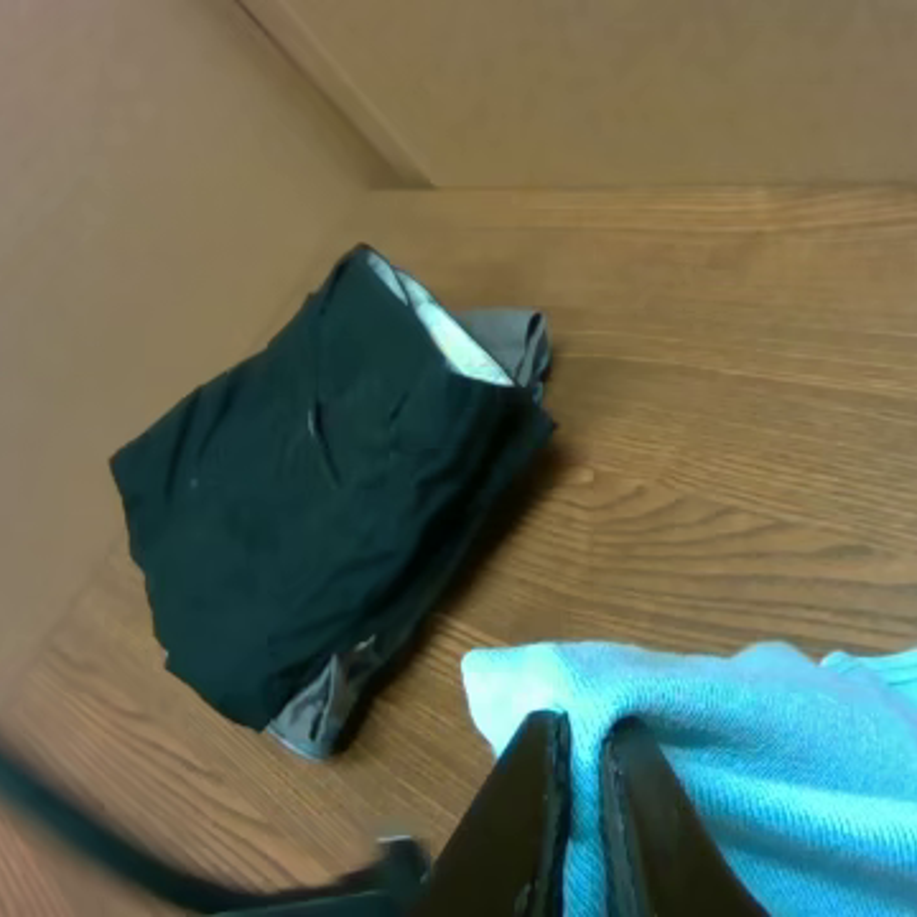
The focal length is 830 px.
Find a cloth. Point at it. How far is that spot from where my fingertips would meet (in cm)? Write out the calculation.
Where the fingertips would meet: pixel (584, 758), depth: about 9.5 cm
Cloth: pixel (314, 482), depth: about 50.6 cm
Forward = object depth - fingertip depth = 50.6 - 9.5 = 41.1 cm
Right of the fingertips: about -16.6 cm
Down from the fingertips: about -1.8 cm
Straight-line distance = sqrt(forward^2 + right^2 + down^2) = sqrt(41.1^2 + (-16.6)^2 + (-1.8)^2) = 44.4 cm
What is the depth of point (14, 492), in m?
0.691
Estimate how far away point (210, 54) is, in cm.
73.7
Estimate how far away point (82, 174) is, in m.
0.681
